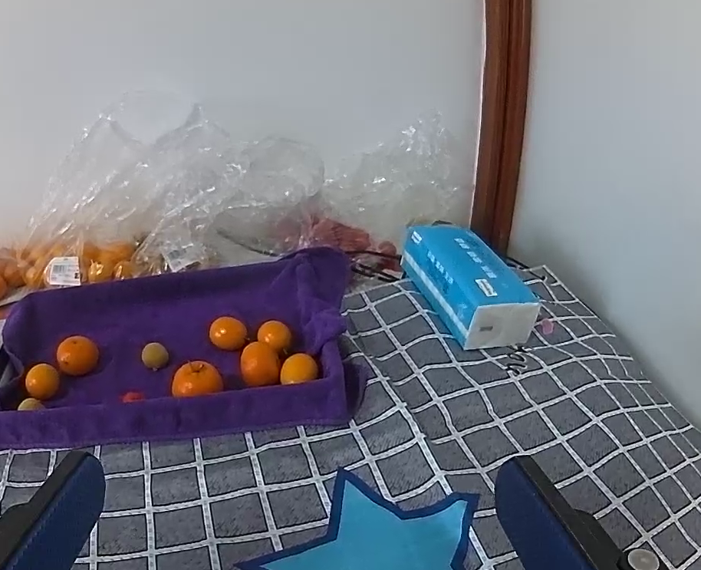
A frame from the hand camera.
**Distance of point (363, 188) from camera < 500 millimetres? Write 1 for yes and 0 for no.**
0

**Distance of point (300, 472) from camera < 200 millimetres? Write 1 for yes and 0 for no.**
0

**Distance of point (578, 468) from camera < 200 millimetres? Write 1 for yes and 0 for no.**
0

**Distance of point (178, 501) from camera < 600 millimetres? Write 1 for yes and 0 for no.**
1

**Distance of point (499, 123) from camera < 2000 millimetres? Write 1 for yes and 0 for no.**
1

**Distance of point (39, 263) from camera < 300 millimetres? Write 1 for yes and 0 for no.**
0

